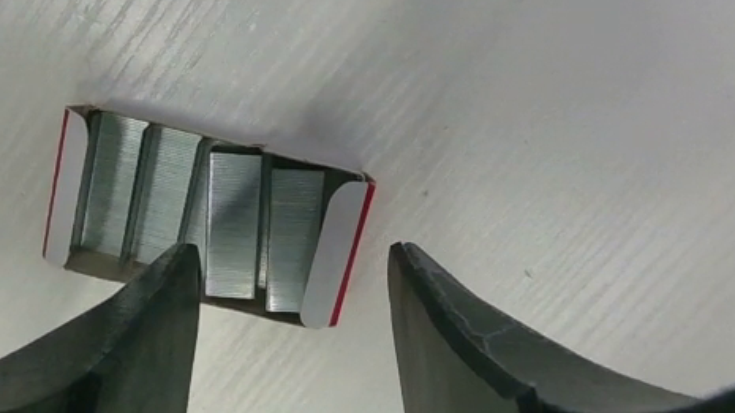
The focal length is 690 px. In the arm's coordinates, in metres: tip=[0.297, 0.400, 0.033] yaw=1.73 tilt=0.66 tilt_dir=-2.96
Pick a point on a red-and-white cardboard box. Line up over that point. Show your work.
Red-and-white cardboard box: at (351, 198)
Spot straight below the gripper: (294, 234)
Gap right in the picture: about 0.013 m
Gap up in the picture: about 0.010 m
Picture right, in the arm's axes = (cos(yaw), sin(yaw)) = (cos(1.73), sin(1.73)) = (-0.159, 0.987)
Picture up, in the arm's axes = (-sin(yaw), cos(yaw)) = (-0.987, -0.159)
Move = gap right * picture right + gap up * picture up = 0.013 * (-0.159, 0.987) + 0.010 * (-0.987, -0.159) = (-0.012, 0.011) m
Goal = tip + move = (0.297, 0.400) + (-0.012, 0.011) = (0.285, 0.411) m
Distance to move = sqrt((-0.012)^2 + 0.011^2) = 0.016 m
Lined up before the move (within 0.02 m)? 0.016 < 0.02, so yes
